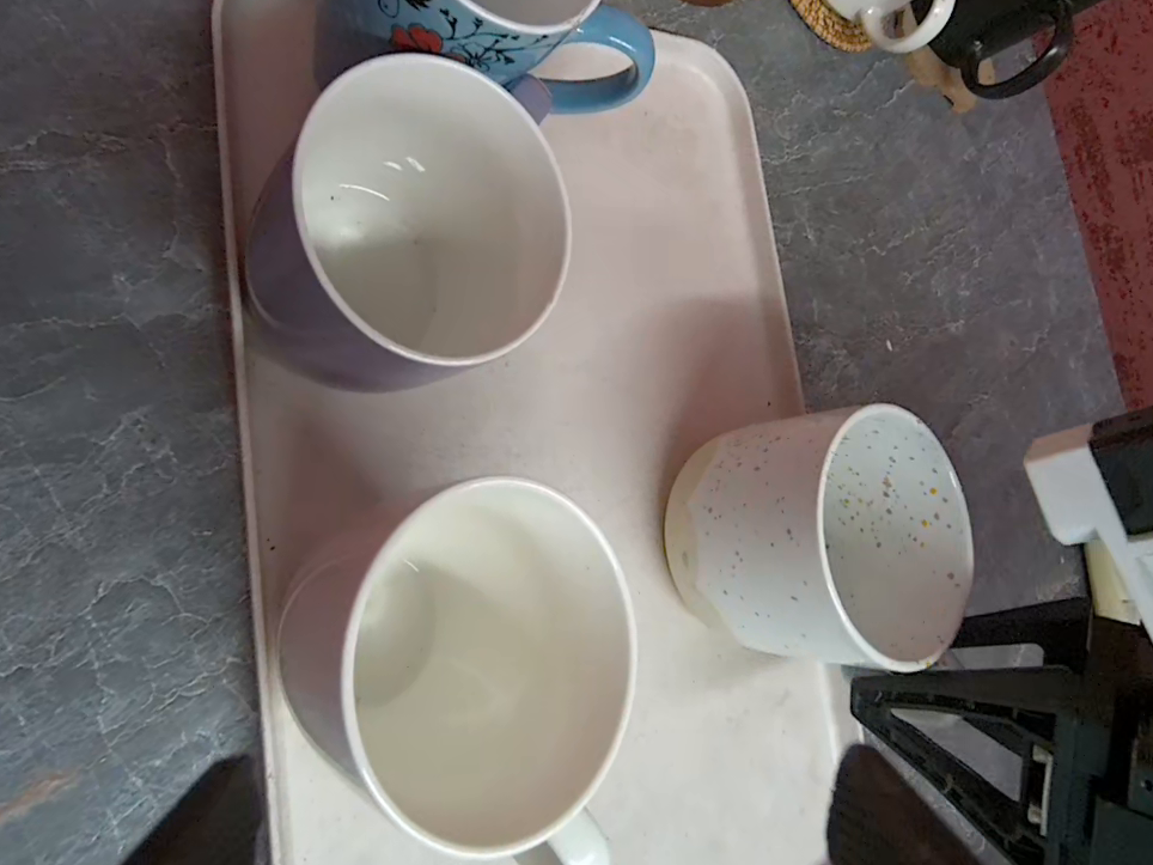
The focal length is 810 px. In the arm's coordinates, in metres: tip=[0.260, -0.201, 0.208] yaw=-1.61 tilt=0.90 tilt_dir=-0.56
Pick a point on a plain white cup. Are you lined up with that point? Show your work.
Plain white cup: at (821, 558)
Spot straight below the gripper: (215, 661)
Offset right in the image ≈ 0.183 m
Offset up in the image ≈ 0.029 m
Image right, in the arm's axes = (cos(yaw), sin(yaw)) = (cos(-1.61), sin(-1.61)) = (-0.039, -0.999)
Image up, in the arm's axes = (-sin(yaw), cos(yaw)) = (0.999, -0.039)
Move = offset right × image right + offset up × image up = 0.183 × (-0.039, -0.999) + 0.029 × (0.999, -0.039) = (0.022, -0.184) m
Target = tip + move = (0.260, -0.201) + (0.022, -0.184) = (0.282, -0.385) m
Length of the move = √(0.022² + (-0.184)²) = 0.185 m
Lined up (within 0.02 m)? 0.185 ≥ 0.02, so no
